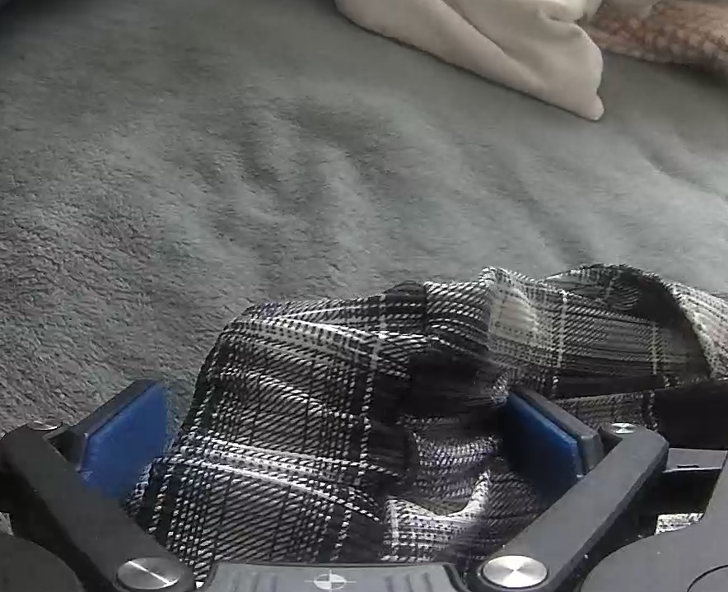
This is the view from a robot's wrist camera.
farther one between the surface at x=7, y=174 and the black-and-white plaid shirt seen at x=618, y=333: surface at x=7, y=174
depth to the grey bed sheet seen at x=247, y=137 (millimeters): 237
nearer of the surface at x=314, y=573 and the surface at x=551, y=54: surface at x=314, y=573
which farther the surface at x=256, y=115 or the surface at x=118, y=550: surface at x=256, y=115
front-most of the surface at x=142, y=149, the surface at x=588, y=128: surface at x=142, y=149
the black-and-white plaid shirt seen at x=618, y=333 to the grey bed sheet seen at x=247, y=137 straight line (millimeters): 159
